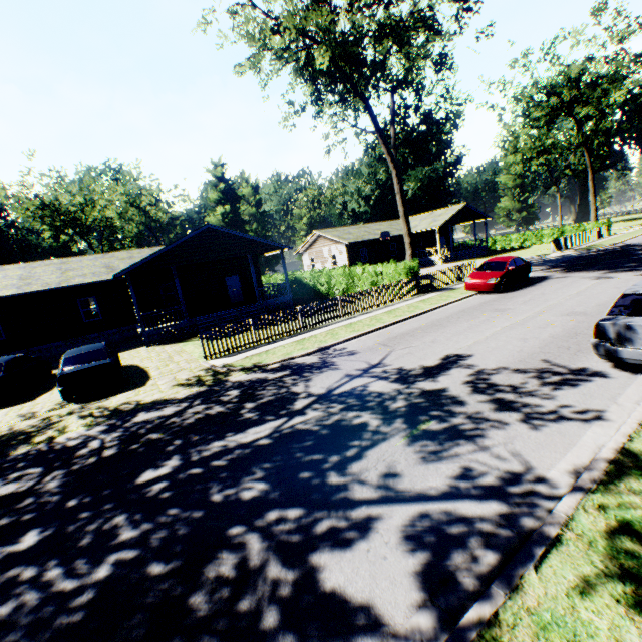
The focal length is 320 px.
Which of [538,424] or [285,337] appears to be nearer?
[538,424]

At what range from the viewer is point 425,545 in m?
3.84

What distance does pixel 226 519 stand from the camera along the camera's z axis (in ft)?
15.7

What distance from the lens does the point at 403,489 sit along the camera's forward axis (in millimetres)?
4766

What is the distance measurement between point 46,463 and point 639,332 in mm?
13068

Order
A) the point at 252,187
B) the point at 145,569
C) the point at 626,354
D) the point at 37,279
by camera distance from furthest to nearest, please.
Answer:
the point at 252,187, the point at 37,279, the point at 626,354, the point at 145,569

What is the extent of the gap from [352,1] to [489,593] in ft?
70.2

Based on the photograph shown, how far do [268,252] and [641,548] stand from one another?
23459 mm

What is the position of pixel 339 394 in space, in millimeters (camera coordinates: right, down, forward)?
(478, 1899, 8266)

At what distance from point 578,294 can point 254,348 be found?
14319 millimetres

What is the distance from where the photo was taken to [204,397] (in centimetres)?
965

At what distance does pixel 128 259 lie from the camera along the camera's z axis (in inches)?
976

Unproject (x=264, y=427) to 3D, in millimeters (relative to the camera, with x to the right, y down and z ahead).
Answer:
(-1281, 2414, 7254)

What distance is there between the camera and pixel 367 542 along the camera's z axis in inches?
158

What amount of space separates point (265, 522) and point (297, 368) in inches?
249

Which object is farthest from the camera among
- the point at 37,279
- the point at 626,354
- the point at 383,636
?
the point at 37,279

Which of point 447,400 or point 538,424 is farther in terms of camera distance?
point 447,400

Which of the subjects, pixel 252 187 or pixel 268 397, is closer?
pixel 268 397

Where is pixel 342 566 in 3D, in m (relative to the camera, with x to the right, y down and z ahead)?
(0.25, 2.87, 3.76)

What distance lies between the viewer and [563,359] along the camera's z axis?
8.03 m

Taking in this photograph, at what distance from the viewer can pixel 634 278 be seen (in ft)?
49.3

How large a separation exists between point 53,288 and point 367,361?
2031 centimetres

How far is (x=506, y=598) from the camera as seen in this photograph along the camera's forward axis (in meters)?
3.05
